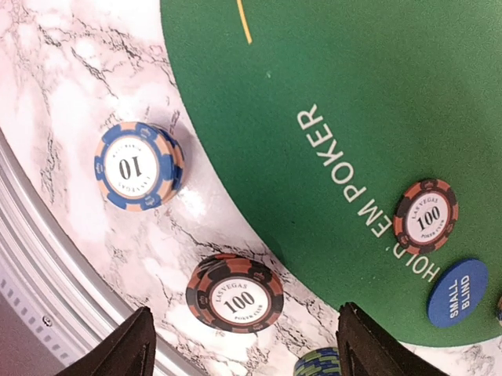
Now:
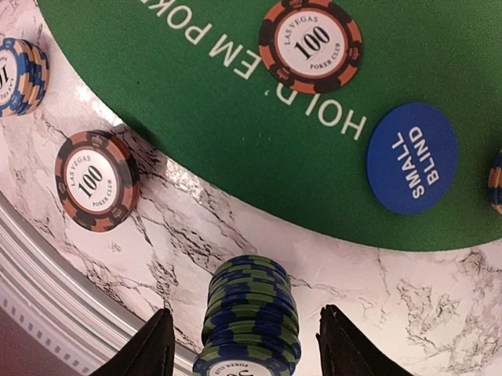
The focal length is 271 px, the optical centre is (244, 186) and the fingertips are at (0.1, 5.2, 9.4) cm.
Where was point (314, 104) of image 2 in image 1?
[413, 258]
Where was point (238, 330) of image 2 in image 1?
out of view
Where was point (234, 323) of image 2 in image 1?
out of view
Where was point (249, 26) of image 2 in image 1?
[392, 196]
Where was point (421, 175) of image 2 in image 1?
[459, 304]
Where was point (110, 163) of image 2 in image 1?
[267, 294]
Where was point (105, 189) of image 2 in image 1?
[253, 310]
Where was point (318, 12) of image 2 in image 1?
[439, 195]
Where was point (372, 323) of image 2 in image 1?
out of view
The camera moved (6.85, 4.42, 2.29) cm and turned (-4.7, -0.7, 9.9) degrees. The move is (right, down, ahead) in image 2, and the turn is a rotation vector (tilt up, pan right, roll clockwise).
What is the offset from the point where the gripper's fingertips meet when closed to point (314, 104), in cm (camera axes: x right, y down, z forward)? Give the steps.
Same point in image 1: (413, 258)
Lens distortion: too large to triangulate
Estimated depth ≈ 9.9 cm
Right of the camera ≈ 2.7 cm
Down from the camera ≈ -3.1 cm
From the fingertips = (right, down, depth) − fingertips = (2.7, -3.1, 9.9) − (0.1, 5.2, 9.4) = (2.6, -8.3, 0.5) cm
Between the fingers? no
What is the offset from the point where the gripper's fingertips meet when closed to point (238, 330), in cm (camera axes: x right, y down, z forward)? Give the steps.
Same point in image 1: out of view, so can't triangulate
Estimated depth ≈ 8.8 cm
Right of the camera ≈ -0.2 cm
Down from the camera ≈ 5.2 cm
From the fingertips = (right, down, depth) − fingertips = (-0.2, 5.2, 8.8) − (0.1, 5.2, 9.4) = (-0.3, 0.0, -0.6) cm
Between the fingers? yes
